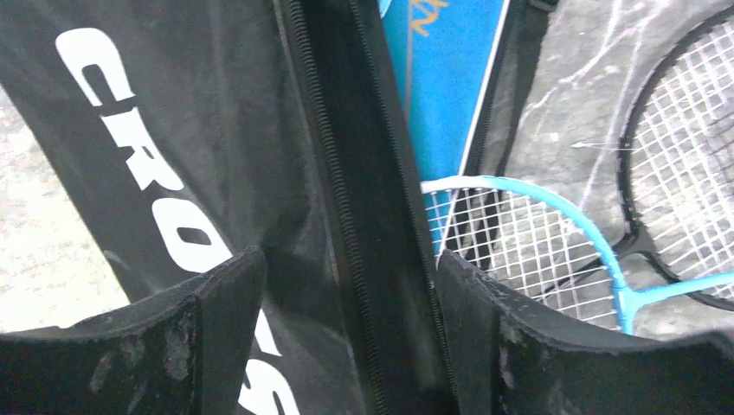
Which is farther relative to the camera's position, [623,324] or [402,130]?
[623,324]

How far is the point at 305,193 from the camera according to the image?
0.635 feet

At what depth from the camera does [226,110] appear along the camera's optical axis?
0.20m

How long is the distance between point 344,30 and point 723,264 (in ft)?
0.96

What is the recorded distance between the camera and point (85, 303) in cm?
26.4

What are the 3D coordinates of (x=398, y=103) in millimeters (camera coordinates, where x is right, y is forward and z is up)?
(18, 204, 58)

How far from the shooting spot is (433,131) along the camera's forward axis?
0.23m

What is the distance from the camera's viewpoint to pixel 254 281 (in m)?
0.13

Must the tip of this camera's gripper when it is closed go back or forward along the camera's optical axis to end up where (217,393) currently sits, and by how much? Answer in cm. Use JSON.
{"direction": "back", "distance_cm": 5.2}

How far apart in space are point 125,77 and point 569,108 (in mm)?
274

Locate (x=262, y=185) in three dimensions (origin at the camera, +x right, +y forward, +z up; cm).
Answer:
(-5.5, 20.0, 1.3)

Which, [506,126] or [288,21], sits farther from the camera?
[506,126]

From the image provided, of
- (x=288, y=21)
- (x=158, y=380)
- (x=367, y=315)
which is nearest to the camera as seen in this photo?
(x=158, y=380)

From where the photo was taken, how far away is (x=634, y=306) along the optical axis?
24.7cm

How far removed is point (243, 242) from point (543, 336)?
0.594ft

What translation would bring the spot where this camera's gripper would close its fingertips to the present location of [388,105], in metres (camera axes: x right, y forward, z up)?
(0.018, 0.051, 0.074)

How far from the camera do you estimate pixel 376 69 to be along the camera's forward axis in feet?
0.65

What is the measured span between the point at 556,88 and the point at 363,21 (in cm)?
13.3

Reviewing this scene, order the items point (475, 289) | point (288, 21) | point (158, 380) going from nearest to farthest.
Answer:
point (158, 380), point (475, 289), point (288, 21)

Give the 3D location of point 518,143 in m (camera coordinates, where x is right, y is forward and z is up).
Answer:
(0.099, 0.243, 0.043)

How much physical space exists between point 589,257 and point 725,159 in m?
0.11

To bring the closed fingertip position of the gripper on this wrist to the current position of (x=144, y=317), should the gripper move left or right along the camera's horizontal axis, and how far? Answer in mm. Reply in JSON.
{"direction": "left", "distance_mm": 40}

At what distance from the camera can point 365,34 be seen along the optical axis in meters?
0.20

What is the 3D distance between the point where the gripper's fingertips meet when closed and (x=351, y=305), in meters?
0.05

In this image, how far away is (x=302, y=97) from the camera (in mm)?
178

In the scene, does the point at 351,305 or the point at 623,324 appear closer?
the point at 351,305

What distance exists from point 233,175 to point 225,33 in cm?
7.4
